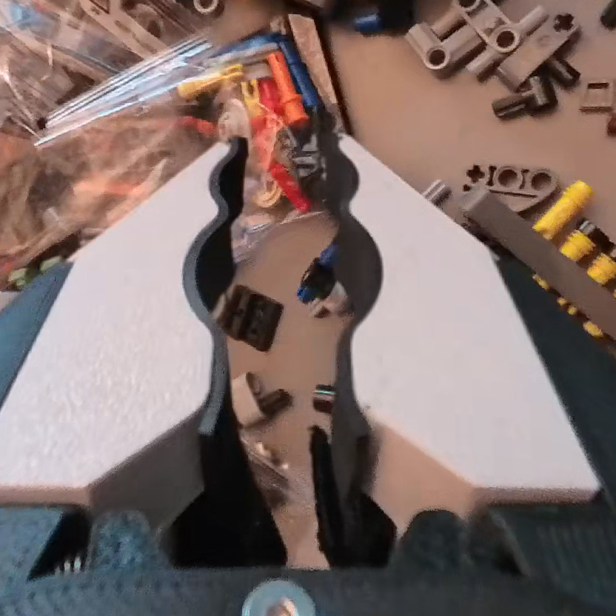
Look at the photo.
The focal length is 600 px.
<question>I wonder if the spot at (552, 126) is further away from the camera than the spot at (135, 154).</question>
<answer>no</answer>
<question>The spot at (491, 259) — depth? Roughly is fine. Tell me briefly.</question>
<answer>Roughly 4 inches.</answer>
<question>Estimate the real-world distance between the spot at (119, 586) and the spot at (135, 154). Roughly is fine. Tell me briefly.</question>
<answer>Estimated: 6 inches.</answer>
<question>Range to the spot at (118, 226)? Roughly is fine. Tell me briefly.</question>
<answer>4 inches or so.</answer>
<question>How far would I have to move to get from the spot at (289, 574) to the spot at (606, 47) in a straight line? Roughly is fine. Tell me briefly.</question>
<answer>Looks like 6 inches.</answer>
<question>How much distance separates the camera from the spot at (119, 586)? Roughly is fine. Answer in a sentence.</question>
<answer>I'd say 2 inches.</answer>
